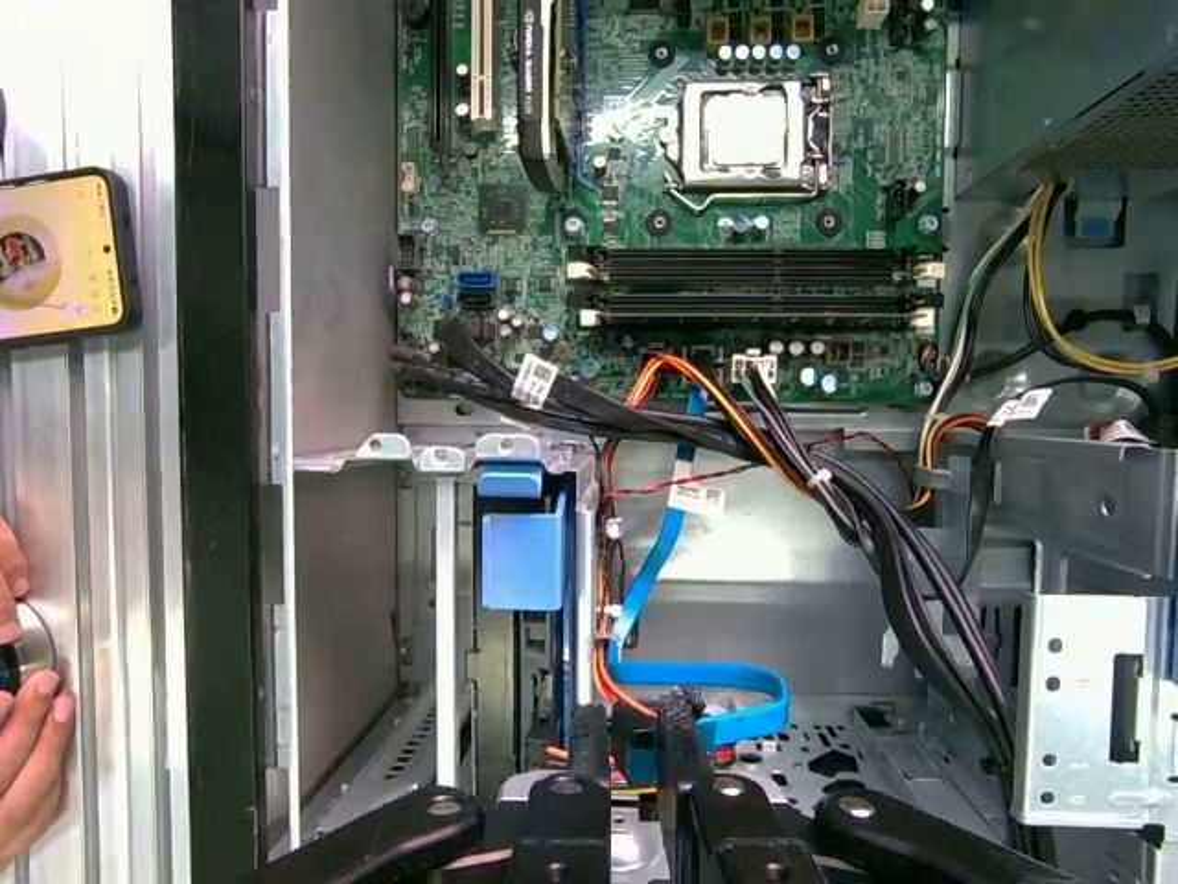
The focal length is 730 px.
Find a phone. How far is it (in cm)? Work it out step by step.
Location: (63, 249)
Edges: (61, 171), (71, 337)
Apparent size = sqrt((71 - 61)^2 + (337 - 171)^2) = 166 px
Actual size ≈ 8.0 cm
Distance from the camera = focal length * actual size / apparent size = 730 * 8.0 / 166 = 35.2 cm
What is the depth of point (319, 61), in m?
0.26
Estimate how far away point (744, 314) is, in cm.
29.6
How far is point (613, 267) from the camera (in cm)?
32.0
